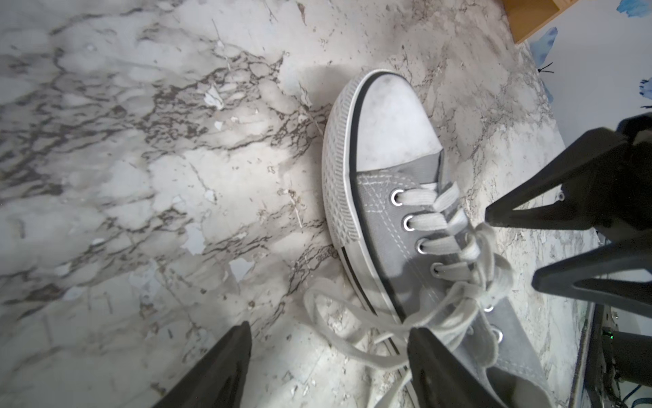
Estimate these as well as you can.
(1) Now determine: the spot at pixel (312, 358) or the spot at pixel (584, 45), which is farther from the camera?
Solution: the spot at pixel (584, 45)
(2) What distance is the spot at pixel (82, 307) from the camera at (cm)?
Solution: ~7.9 centimetres
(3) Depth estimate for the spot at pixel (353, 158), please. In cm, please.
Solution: ~11.7 centimetres
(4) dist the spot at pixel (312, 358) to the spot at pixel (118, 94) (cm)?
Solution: ~14.4 centimetres
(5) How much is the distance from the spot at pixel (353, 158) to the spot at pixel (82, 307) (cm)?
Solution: ~11.9 centimetres
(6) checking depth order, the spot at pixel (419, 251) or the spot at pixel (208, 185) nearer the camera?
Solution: the spot at pixel (208, 185)
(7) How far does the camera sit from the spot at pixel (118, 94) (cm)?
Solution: ~9.5 centimetres
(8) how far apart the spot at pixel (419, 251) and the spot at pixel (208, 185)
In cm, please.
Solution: ~11.4 centimetres
